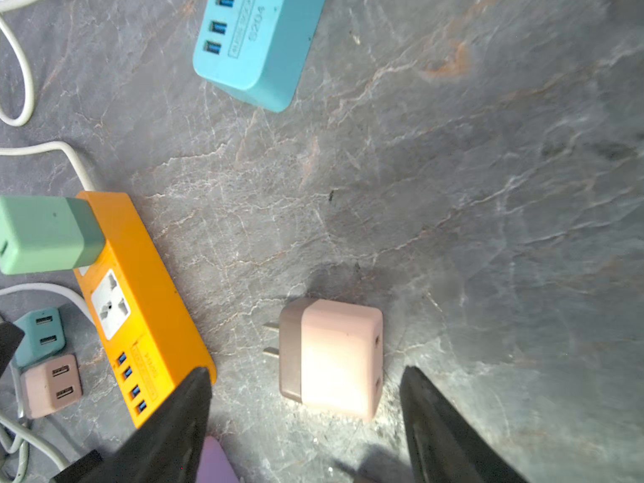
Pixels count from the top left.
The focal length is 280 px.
How much space is there between your fingertips and the orange power strip at (159, 293)? No need to be exact. -> 0.14 m
Which side would I find the pink plug at (333, 358) on relative to my fingers, left or right? -> Right
What's the range from the camera to the pink plug at (333, 358)? No need to be exact. -> 0.12 m
